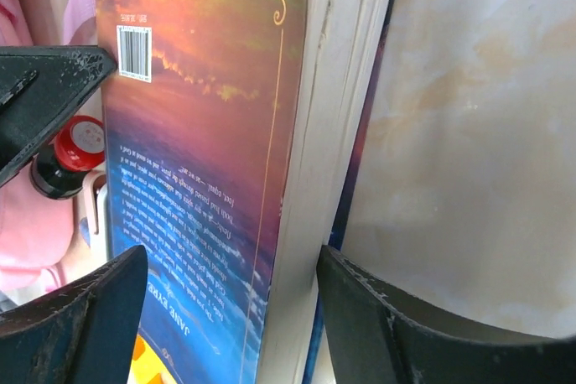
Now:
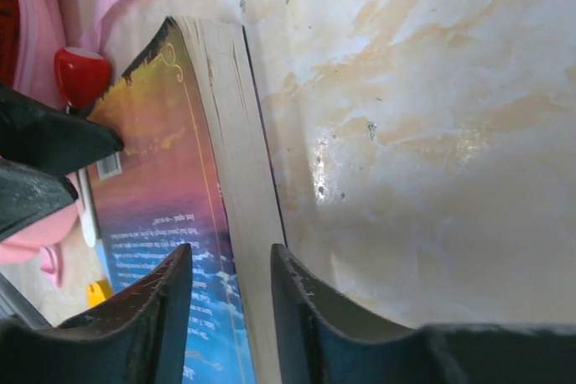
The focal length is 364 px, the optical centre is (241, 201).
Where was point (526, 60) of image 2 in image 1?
[440, 42]
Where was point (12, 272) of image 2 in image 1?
[20, 296]
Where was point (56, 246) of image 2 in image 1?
[57, 265]
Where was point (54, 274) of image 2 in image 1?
hidden
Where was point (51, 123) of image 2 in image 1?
moved
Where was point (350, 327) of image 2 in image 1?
on the gripper
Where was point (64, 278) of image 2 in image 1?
hidden
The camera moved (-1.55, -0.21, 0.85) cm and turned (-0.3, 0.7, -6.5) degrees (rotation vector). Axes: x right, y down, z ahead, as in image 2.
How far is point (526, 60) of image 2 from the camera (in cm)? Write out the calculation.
Same point in image 1: (440, 42)
Lens distortion: small
Corrected for the turn = (440, 42) rotated by (0.3, -0.7, 6.5) degrees = (451, 64)
Disparity in x = 451 - 526 = -75 px
Pixels from centre = 451 - 241 = 210 px
Depth = (focal length * move right - pixels from centre * move ahead) / disparity = (364 * (-1.55) - 210 * 0.85) / (-75) = (-564.2 - 178.5) / (-75) = -742.7 / (-75) = 9.9 cm
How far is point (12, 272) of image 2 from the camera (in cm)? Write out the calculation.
Same point in image 1: (20, 296)
Lens distortion: small
Corrected for the turn = (20, 296) rotated by (0.3, -0.7, 6.5) degrees = (5, 269)
Disparity in x = 5 - 12 = -7 px, too small to triangulate
Estimated depth ~ 59.9 cm
